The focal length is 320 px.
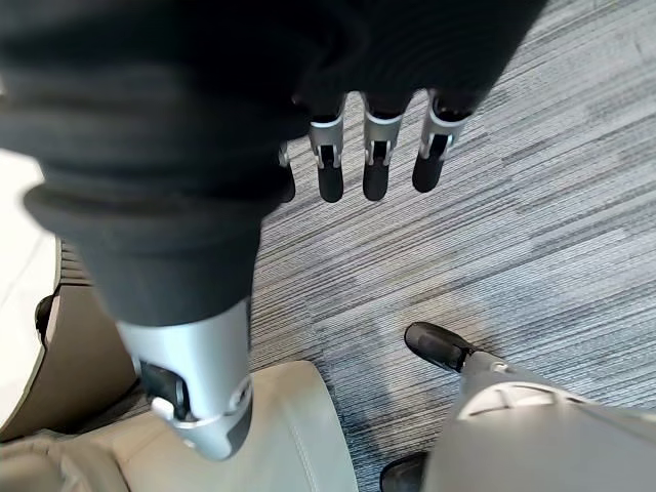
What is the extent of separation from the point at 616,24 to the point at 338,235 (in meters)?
0.641

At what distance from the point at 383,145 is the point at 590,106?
0.687m

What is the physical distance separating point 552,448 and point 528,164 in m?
0.565

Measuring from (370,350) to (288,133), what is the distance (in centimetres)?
63.7

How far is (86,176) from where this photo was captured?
0.057 meters

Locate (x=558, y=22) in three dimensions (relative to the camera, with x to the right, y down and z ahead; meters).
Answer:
(0.469, -0.457, 0.609)

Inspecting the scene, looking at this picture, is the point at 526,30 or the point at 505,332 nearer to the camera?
the point at 526,30

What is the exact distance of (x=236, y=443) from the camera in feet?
0.365

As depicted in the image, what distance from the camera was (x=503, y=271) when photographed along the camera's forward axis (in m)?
0.602

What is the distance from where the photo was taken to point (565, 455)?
7.41 inches

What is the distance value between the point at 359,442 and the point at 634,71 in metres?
0.854

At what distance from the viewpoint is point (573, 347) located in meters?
0.562

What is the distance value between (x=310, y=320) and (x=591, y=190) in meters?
0.574

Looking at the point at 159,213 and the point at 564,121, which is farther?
the point at 564,121

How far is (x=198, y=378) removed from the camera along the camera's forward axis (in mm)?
89

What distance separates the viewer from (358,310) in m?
0.673

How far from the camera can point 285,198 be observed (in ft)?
0.244

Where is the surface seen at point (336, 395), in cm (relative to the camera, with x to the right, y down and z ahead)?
(5.2, 27.3, 66.9)

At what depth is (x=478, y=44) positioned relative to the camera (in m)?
0.063

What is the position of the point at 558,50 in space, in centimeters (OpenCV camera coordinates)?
(46.4, -39.9, 60.6)

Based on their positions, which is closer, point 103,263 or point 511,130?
point 103,263
